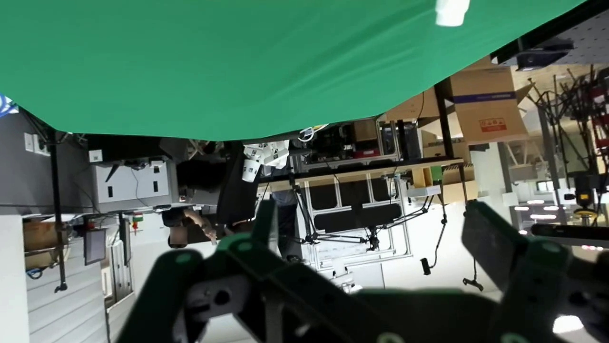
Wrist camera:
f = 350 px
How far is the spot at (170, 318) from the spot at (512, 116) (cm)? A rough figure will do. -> 307 centimetres
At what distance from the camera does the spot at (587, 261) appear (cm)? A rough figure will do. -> 12 centimetres
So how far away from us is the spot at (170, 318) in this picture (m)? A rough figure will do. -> 0.08 metres
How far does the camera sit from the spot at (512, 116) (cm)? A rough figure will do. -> 266 centimetres
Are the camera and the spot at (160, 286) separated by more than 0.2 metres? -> No
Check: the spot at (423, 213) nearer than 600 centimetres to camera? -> Yes
